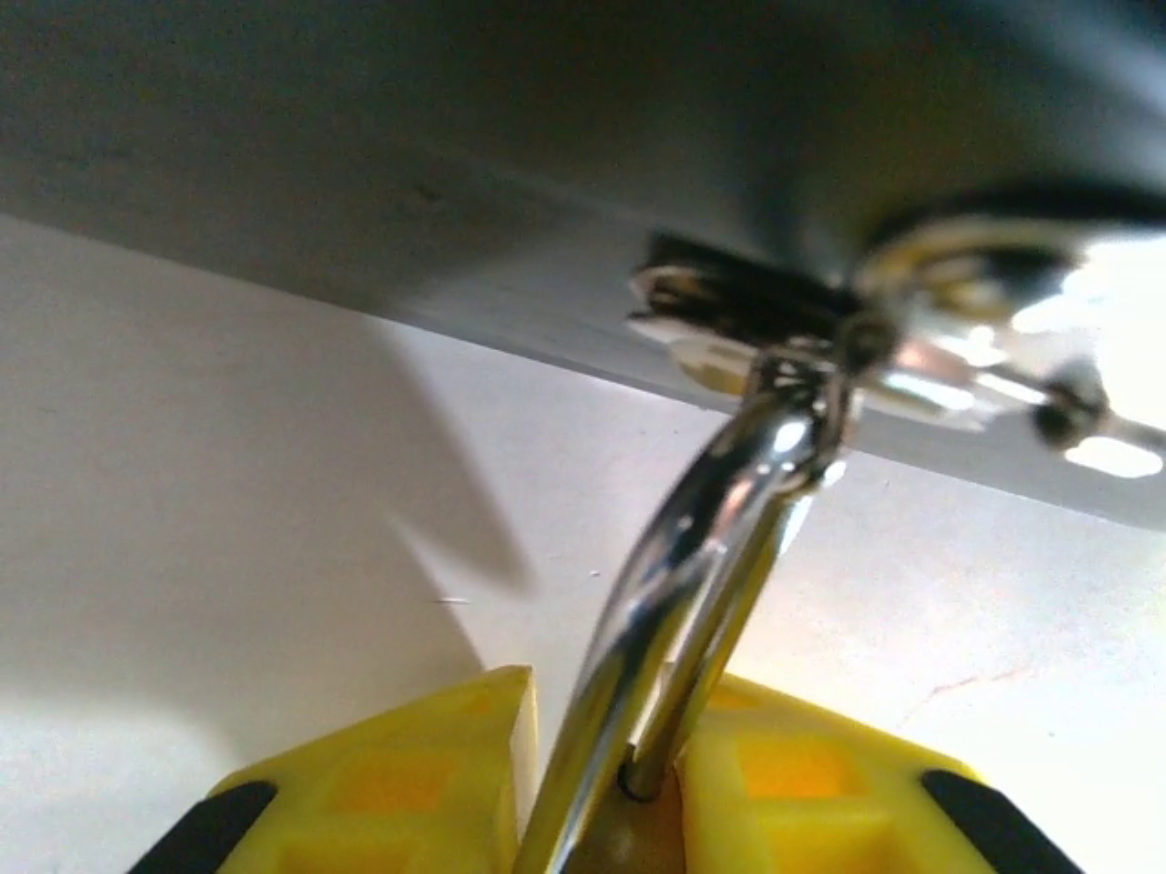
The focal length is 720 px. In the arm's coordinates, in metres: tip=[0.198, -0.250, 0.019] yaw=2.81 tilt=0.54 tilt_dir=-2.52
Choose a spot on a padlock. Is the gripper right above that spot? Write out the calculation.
Padlock: pixel (640, 823)
Where the gripper would land: (595, 702)
Gap right in the image ≈ -0.002 m
Gap up in the image ≈ -0.005 m
Image right, in the arm's axes = (cos(yaw), sin(yaw)) = (cos(2.81), sin(2.81)) = (-0.946, 0.326)
Image up, in the arm's axes = (-sin(yaw), cos(yaw)) = (-0.326, -0.946)
Move = gap right · image right + gap up · image up = -0.002 · (-0.946, 0.326) + (-0.005) · (-0.326, -0.946) = (0.004, 0.004) m
Target = tip + move = (0.198, -0.250) + (0.004, 0.004) = (0.202, -0.246) m
Distance to move = √(0.004² + 0.004²) = 0.006 m
Lined up (within 0.02 m)? 0.006 < 0.02, so yes
